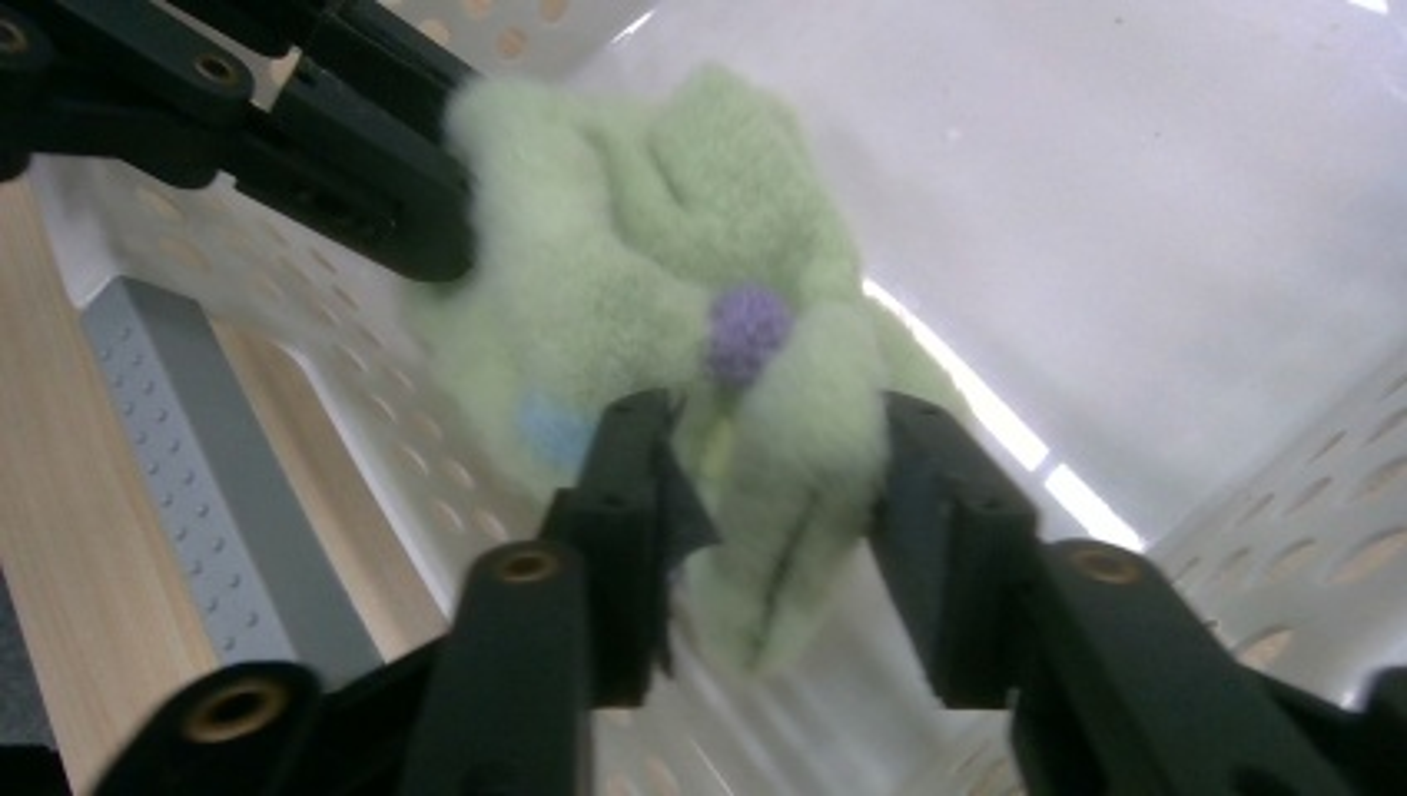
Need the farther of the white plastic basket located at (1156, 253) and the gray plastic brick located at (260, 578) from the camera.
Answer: white plastic basket
